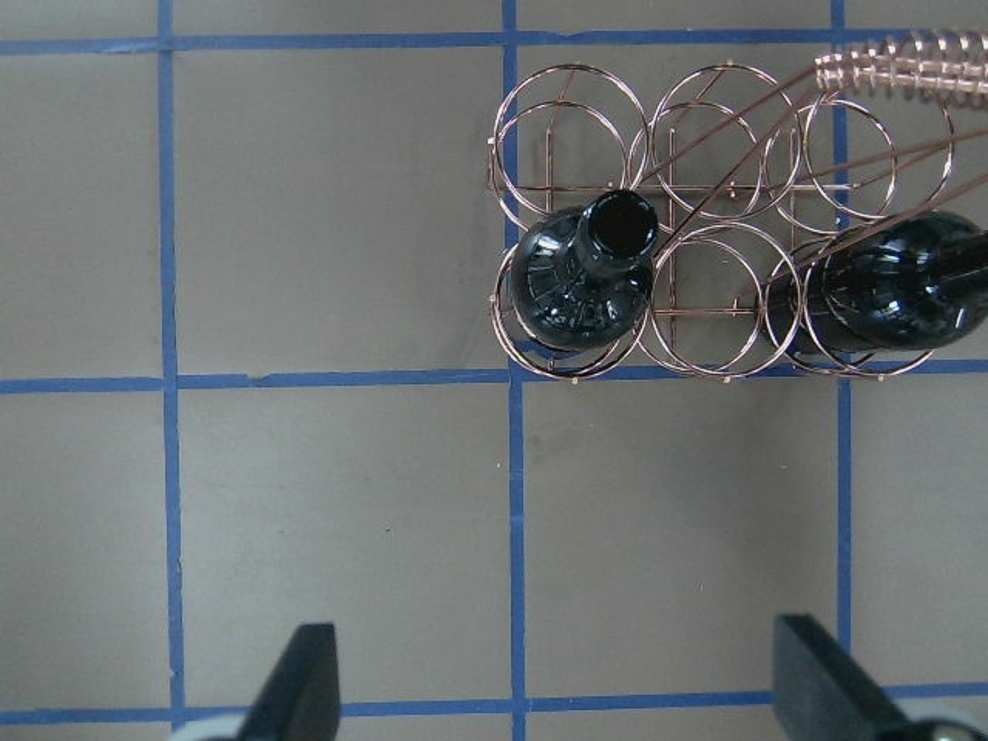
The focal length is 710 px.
Query: Tell me whether the bottle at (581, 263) needs to go down or up in the image to reach the coiled handle. Format: JSON
Result: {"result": "up"}
Query: Horizontally in the frame, is the bottle to the right or left of the hand? Format: JSON
Result: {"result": "right"}
Query: In the camera view, which way is the bottle from the coiled handle: left or right? Format: JSON
Result: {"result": "left"}
Query: Toward the bottle: does the coiled handle go closer to the camera or farther from the camera? Format: JSON
Result: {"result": "farther"}
